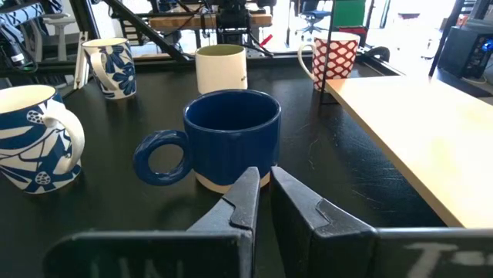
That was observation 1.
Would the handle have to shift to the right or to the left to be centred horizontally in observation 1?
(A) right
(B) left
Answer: A
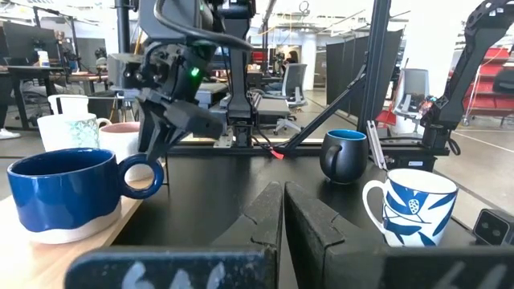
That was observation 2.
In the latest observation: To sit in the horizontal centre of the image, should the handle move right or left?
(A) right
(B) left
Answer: A
